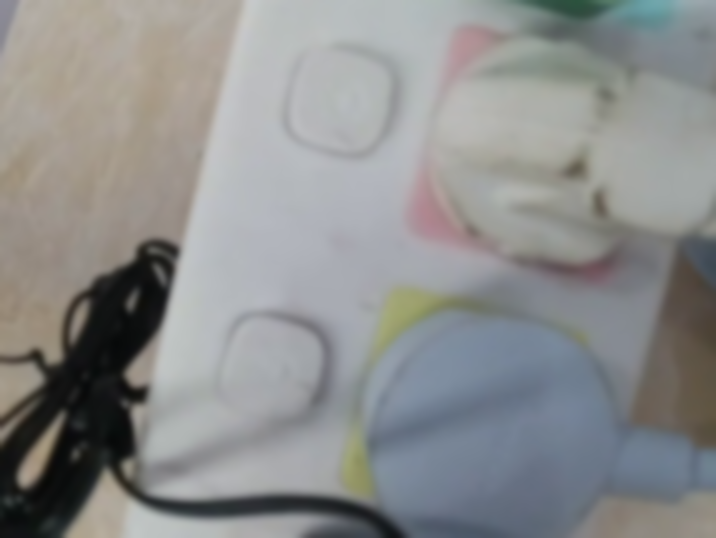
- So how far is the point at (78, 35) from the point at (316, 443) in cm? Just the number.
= 35.7
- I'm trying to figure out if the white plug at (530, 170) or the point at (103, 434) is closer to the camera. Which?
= white plug at (530, 170)
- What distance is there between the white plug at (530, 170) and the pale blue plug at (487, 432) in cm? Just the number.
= 4.0
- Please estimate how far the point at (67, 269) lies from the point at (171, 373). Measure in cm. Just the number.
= 25.2
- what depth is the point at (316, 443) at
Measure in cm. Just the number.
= 13.0
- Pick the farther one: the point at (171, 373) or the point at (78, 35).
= point at (78, 35)
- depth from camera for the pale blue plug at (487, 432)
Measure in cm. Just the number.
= 11.3
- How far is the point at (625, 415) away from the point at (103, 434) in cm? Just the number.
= 10.0
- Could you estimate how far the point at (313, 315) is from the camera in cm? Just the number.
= 12.8
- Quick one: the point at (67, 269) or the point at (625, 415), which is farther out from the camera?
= point at (67, 269)
